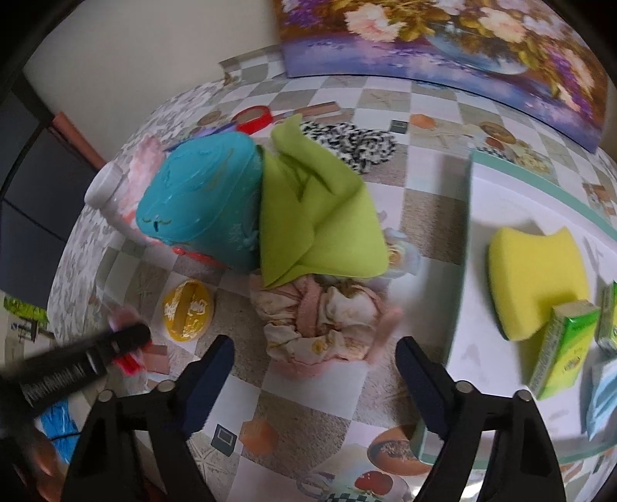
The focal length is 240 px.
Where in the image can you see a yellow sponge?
[536,278]

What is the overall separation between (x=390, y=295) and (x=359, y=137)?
129 millimetres

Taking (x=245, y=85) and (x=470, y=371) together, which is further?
(x=245, y=85)

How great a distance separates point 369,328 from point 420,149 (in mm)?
182

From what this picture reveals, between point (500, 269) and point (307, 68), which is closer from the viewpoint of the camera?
point (500, 269)

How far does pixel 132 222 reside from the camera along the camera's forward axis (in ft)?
0.550

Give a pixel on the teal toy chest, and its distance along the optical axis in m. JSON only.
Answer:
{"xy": [201, 205], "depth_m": 0.111}

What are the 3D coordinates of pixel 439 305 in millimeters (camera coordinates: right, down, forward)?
(88, 23, 146)

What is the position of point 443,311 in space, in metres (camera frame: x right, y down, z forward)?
(0.090, 0.027, 0.144)

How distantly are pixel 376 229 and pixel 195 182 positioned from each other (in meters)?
0.118

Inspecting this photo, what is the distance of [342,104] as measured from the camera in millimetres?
246

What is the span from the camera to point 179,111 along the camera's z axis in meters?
0.380

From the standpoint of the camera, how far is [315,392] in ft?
0.475

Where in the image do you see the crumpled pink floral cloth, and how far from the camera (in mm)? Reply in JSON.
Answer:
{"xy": [324, 321], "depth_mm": 140}

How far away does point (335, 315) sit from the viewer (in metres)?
0.136

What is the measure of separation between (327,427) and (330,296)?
0.089 metres

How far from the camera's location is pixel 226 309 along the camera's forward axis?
0.592ft

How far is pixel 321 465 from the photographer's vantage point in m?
0.124

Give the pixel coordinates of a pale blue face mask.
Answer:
[604,398]

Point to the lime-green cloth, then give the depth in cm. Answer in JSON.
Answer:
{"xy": [320, 224], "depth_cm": 16.7}

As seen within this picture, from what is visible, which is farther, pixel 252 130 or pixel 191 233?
pixel 252 130

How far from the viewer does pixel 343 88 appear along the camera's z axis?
0.263 metres
